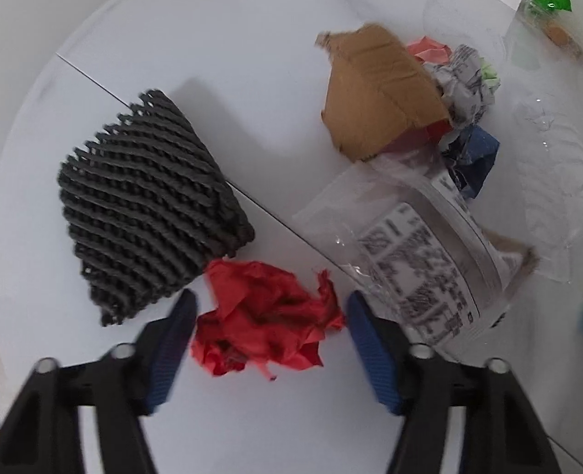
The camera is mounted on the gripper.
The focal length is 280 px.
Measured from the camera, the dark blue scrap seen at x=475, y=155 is 119 mm away.
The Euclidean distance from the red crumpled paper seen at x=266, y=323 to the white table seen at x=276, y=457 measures 83 mm.
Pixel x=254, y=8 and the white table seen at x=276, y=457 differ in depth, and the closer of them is the white table seen at x=276, y=457.
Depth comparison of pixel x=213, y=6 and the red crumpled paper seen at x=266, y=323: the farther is pixel x=213, y=6.
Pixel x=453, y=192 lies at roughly 99 mm from the camera.
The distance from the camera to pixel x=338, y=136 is 150 mm.
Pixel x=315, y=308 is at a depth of 101 mm.
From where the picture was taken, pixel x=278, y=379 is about 121 mm away.
